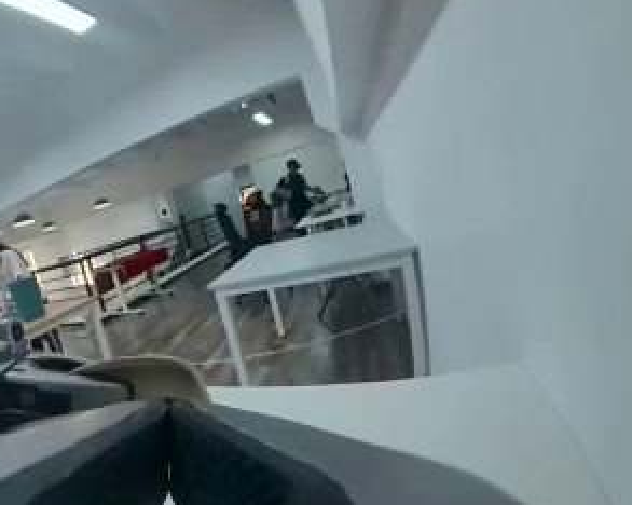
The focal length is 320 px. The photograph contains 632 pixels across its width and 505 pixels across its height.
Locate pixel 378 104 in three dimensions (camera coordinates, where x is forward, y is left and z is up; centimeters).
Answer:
(157.4, -32.9, 68.8)

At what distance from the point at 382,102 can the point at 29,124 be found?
4.80m

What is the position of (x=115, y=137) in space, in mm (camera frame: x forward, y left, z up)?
(3271, 2308, 1449)

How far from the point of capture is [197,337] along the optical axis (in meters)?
3.01

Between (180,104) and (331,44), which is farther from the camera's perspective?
(180,104)

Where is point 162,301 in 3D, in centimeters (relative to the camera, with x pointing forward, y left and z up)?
(455.8, 226.5, -77.1)

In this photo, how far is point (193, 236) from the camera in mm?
5221

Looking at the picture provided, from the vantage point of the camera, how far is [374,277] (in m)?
3.48

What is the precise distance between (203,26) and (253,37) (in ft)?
1.90

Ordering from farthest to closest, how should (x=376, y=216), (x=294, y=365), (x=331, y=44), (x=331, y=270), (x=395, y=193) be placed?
1. (x=376, y=216)
2. (x=294, y=365)
3. (x=395, y=193)
4. (x=331, y=270)
5. (x=331, y=44)

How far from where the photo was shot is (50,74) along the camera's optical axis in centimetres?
278.7

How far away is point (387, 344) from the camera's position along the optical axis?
232.2 centimetres

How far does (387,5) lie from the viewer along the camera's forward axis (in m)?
0.77

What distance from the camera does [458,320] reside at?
3.426 feet

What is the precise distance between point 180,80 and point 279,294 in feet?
8.79

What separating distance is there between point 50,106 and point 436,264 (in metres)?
4.78

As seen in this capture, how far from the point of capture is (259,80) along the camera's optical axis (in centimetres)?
301.8

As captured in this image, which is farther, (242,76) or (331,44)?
(242,76)

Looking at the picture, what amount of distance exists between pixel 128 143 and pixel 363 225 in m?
2.83

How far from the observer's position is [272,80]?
118.45 inches

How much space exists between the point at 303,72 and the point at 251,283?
230.0cm

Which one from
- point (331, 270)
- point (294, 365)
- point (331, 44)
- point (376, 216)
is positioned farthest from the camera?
point (376, 216)

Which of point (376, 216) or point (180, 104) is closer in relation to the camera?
point (376, 216)
